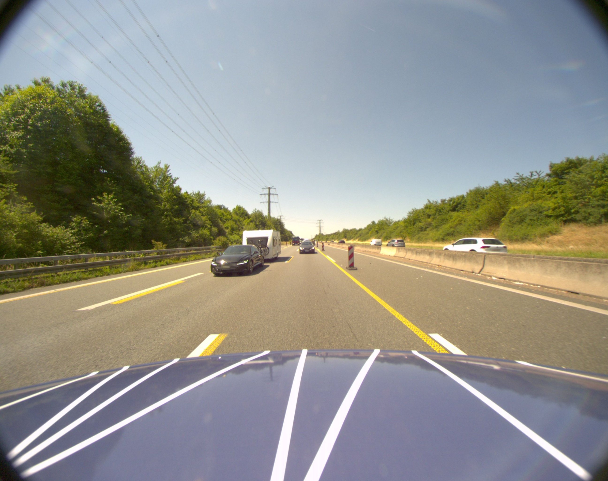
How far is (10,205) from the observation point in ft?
42.3

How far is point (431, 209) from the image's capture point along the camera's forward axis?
5676cm

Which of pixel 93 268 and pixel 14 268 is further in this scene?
pixel 93 268

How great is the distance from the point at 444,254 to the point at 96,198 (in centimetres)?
2663

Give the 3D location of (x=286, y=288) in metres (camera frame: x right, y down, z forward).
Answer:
(-0.66, 1.60, 7.52)

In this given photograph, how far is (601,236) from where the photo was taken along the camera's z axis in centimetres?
2200

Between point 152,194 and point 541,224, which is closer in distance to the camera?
point 152,194

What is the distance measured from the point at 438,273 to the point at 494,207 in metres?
41.2

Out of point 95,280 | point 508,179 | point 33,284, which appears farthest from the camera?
point 508,179

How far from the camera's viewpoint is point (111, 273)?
11.7m

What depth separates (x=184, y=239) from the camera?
2733cm

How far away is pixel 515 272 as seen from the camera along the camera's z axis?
705cm

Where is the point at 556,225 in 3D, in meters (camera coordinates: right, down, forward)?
(31.58, -2.13, 26.81)

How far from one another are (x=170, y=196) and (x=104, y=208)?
397 inches

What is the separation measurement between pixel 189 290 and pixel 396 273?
28.8 feet

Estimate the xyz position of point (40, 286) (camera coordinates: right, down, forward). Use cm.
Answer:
(-1070, 174, 863)

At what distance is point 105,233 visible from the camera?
50.2 ft

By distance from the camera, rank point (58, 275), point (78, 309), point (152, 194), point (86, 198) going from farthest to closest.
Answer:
point (152, 194)
point (86, 198)
point (58, 275)
point (78, 309)

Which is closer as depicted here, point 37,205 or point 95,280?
point 95,280

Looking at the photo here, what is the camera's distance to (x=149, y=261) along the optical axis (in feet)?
49.2

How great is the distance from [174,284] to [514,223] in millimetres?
43712

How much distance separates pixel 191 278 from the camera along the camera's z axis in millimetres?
10330

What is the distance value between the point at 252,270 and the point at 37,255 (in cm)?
1171
